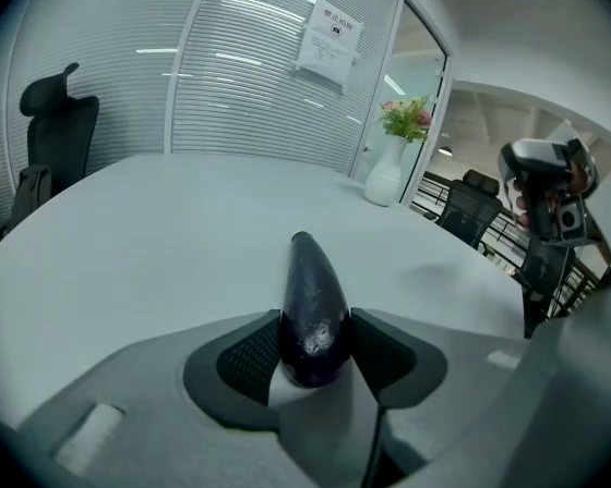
The spot at x=386, y=306 and the spot at x=368, y=162: which one is nearer to the camera? spot at x=386, y=306
Is the spot at x=339, y=146 more in the foreground than the spot at x=330, y=222? Yes or no? No.
Okay, how far behind the spot at x=322, y=290 does the spot at x=196, y=197 sit (millimeters)? A rough figure will do. Leave out the unit. 170
How far from the camera would you say the spot at x=311, y=208 is (millimeters)? A rough figure will do. Leave out the unit. 325
Any idea how far the spot at x=339, y=146 is from the spot at x=386, y=306 (millimeters)? A rough figure will do. Leave out the unit. 1078
